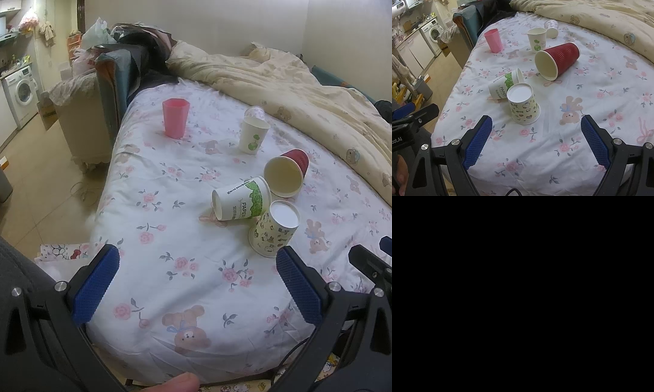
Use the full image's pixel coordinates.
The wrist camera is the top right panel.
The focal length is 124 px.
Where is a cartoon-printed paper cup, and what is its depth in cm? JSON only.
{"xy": [524, 105], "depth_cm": 22.6}
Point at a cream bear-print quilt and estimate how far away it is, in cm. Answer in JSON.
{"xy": [631, 16], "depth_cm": 42.7}
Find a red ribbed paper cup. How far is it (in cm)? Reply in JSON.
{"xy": [561, 58], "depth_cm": 30.5}
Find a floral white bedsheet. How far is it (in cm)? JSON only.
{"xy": [611, 90], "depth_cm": 27.2}
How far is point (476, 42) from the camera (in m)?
0.633
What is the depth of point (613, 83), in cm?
28.4
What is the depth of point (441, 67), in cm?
161.8
